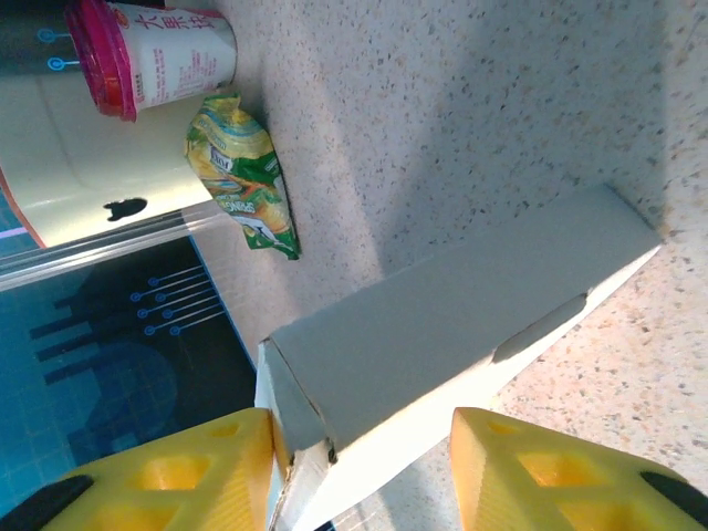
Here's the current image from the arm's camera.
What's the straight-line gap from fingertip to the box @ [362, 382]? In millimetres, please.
Around 14 mm, I'd say.

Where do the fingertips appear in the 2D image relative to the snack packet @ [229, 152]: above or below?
The fingertips appear below the snack packet @ [229, 152] in the 2D image.

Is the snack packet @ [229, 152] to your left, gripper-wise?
yep

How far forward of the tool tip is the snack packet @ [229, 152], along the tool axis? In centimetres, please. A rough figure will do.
28 cm forward.

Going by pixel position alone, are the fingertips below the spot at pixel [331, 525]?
Nope.

